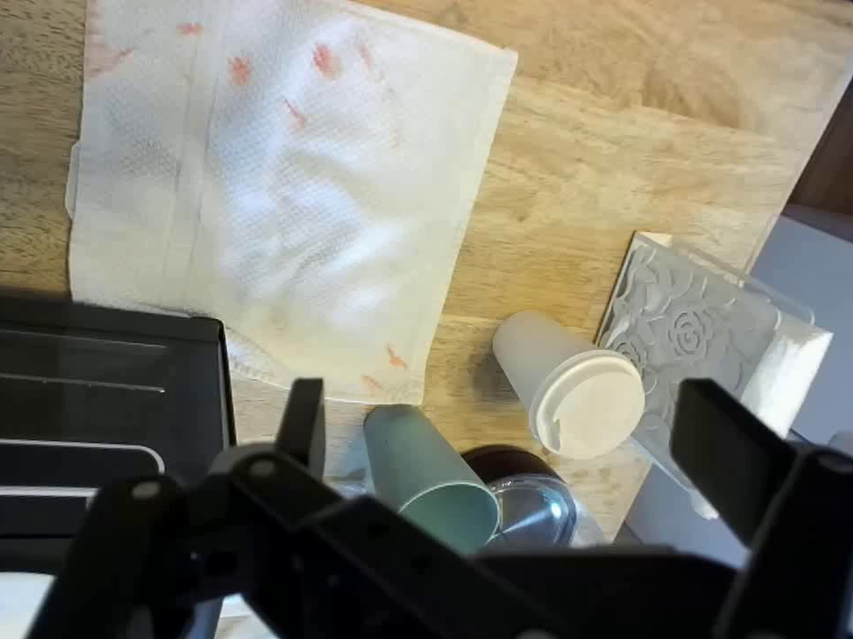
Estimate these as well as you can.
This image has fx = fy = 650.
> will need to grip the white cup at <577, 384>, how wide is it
8 cm
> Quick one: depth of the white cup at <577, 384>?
46 cm
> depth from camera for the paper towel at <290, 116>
42 cm
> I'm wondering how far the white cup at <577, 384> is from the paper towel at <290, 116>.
27 cm
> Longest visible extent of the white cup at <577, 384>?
12 cm
